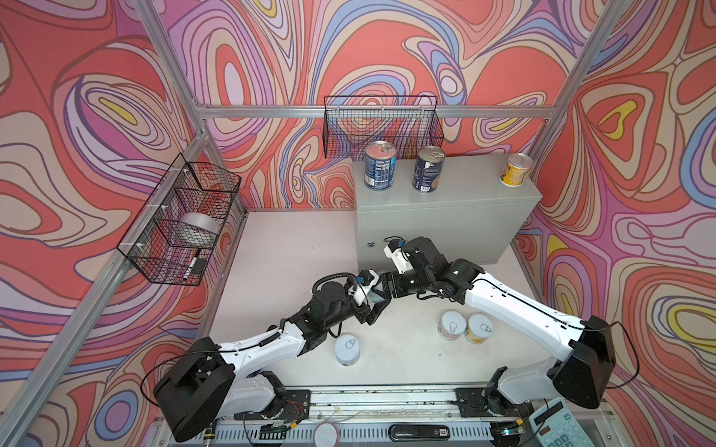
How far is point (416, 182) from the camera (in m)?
0.786
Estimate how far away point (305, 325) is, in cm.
62.1
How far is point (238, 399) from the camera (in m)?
0.526
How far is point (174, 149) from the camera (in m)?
0.835
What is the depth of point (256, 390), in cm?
58.0
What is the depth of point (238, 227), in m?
1.226
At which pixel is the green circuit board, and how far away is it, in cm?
(272, 431), 71.4 cm
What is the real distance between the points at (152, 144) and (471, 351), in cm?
109.9
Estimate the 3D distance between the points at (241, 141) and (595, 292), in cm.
125.4
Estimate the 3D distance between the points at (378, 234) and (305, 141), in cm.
45.7
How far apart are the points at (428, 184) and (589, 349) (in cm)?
50.6
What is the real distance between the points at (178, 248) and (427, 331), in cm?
78.5
